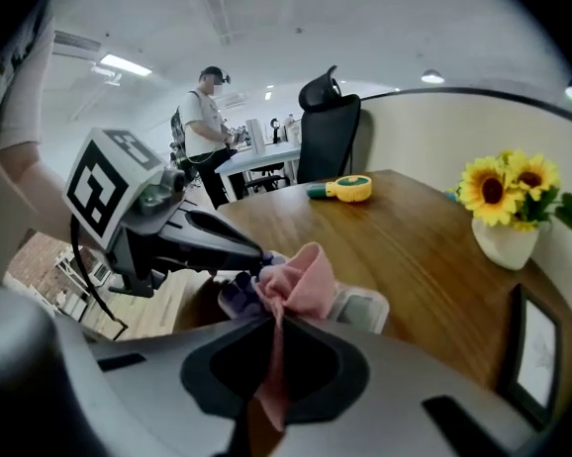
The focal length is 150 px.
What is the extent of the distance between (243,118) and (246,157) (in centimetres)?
317.4

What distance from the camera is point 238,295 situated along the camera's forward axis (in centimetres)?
14.1

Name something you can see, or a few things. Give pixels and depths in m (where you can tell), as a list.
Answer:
- person (205, 121)
- calculator (361, 307): 0.111 m
- cloth (295, 277)

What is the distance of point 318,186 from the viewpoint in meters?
0.340

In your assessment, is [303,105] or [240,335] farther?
[303,105]

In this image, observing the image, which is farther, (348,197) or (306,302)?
(348,197)

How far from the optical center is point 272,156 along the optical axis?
110.1 cm

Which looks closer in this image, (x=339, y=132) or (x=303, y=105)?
(x=339, y=132)

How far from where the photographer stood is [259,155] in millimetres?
1203

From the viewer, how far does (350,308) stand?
0.375ft

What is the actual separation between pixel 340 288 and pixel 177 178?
197mm

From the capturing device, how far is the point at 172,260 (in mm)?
116

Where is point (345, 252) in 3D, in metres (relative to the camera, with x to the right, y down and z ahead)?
(0.084, 0.033, 0.201)

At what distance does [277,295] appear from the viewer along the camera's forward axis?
11.1 centimetres

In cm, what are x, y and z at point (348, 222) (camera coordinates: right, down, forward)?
(11.2, -1.2, 25.7)

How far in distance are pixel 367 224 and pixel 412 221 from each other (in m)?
0.088

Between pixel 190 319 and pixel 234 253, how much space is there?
11.3cm

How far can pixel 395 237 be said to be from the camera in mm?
204
